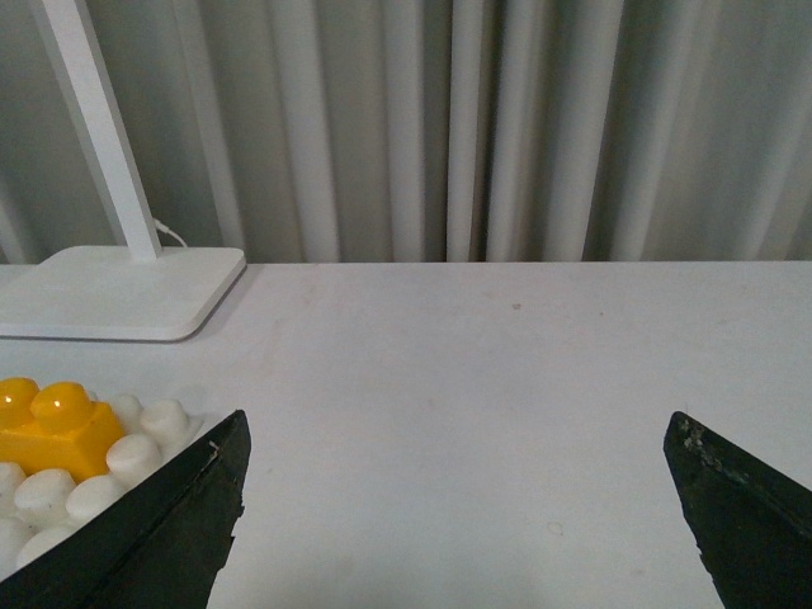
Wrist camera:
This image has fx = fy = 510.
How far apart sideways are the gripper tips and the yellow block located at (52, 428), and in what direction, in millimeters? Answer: 194 millimeters to the left
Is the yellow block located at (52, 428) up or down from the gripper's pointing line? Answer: down
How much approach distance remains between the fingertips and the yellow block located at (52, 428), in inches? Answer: ~4.7 inches
